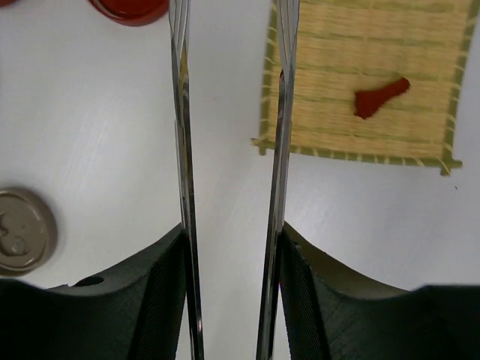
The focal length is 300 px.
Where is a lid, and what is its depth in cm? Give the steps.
Position in the image: (27, 221)
Opposite edges: (28, 191), (28, 271)
Size in the image = 271 - 191 = 80 px
Actual size ≈ 10.6 cm
Depth = focal length * actual size / size in the image = 300 * 10.6 / 80 = 39.8 cm
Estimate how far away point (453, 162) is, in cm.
30.5
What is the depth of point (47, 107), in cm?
36.0
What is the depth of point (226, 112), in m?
0.344
